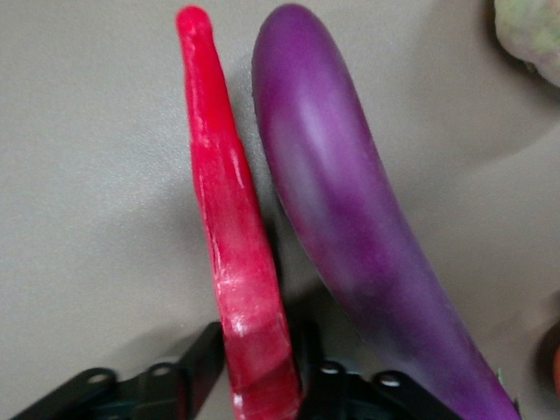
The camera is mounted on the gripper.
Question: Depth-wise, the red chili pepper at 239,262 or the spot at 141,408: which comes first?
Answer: The spot at 141,408 is nearer the lens.

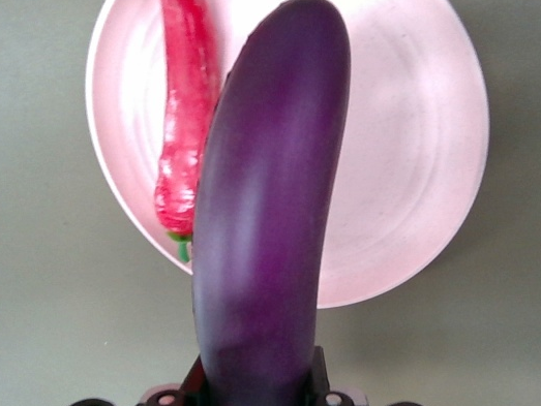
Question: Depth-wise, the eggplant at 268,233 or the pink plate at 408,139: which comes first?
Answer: The eggplant is nearer the lens.

